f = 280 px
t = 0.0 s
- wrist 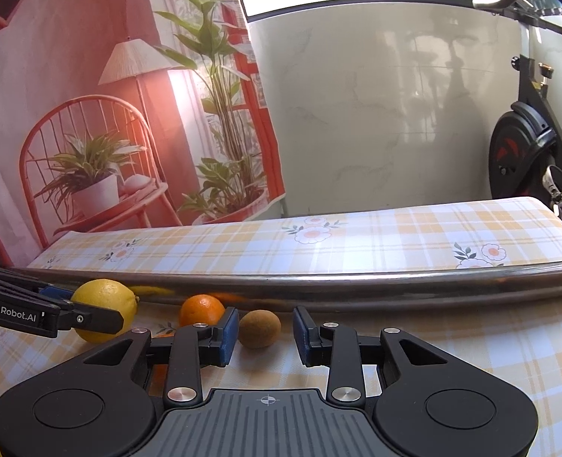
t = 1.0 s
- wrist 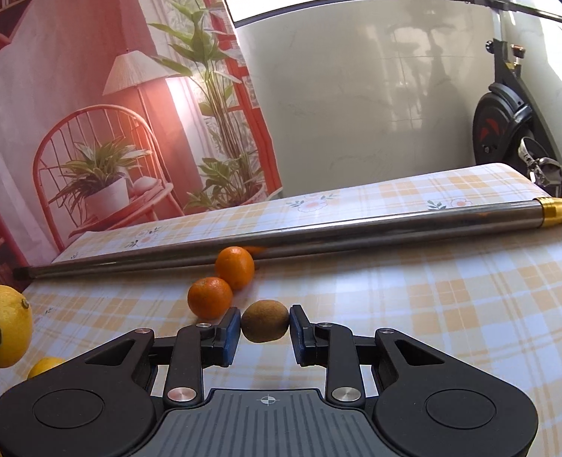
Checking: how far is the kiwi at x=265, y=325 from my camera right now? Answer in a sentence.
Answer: Seen from the camera, the kiwi at x=265, y=325 lies at a depth of 13 cm.
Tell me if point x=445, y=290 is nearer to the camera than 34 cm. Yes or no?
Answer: Yes.
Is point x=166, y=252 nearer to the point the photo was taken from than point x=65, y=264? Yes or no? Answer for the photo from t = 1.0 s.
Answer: Yes.
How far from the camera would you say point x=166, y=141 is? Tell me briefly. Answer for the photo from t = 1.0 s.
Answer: Measured from the camera, point x=166, y=141 is 83 cm away.
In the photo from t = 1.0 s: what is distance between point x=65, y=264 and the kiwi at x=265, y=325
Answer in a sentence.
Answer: The actual distance between point x=65, y=264 and the kiwi at x=265, y=325 is close to 43 cm.
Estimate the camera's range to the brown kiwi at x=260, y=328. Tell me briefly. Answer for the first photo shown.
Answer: The brown kiwi at x=260, y=328 sits 17 cm from the camera.
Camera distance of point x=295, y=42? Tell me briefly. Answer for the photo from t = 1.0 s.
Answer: The camera's distance to point x=295, y=42 comes out to 105 cm.
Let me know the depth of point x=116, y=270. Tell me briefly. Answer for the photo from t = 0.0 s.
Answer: The camera sees point x=116, y=270 at a depth of 32 cm.
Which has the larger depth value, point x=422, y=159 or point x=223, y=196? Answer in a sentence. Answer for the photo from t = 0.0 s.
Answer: Of point x=422, y=159 and point x=223, y=196, the one sitting further away is point x=422, y=159.
